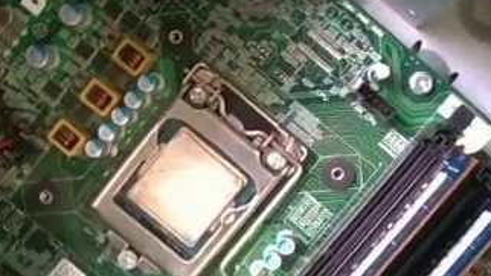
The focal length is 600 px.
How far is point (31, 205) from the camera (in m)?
0.218
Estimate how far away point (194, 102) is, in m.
0.213
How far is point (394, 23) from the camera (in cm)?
21.9
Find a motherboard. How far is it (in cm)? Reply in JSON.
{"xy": [153, 139], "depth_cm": 21.1}
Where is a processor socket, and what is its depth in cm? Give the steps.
Pixel: (214, 166)
Edges: (136, 249), (259, 108)
Size in pixels = sqrt((259 - 136)^2 + (249 - 108)^2) = 187 px
Real size: about 6.7 cm
Depth = focal length * real size / size in pixels = 600 * 6.7 / 187 = 21.5 cm
